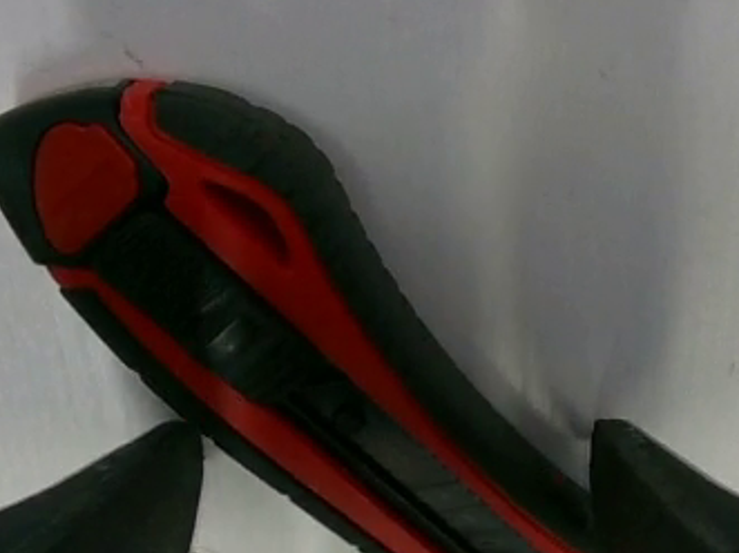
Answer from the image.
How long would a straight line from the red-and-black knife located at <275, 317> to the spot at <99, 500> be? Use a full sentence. A string stretched from the red-and-black knife located at <275, 317> to the spot at <99, 500> would measure 1.4 inches.
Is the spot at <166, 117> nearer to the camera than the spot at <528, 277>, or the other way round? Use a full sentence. Of the spot at <528, 277> and the spot at <166, 117>, the lower depth value goes to the spot at <166, 117>.
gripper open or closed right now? Open, fingers apart.
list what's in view A red-and-black utility knife, a pale grey surface and two dark gripper fingertips.
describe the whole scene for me A utility knife with a curved red and black handle lies diagonally on a smooth, light grey surface, running out of the frame at the bottom. Two dark gripper fingertips come in from the lower left and lower right, one on each side of it. The surface around it is otherwise mostly bare, with soft shadows and a few small marks.
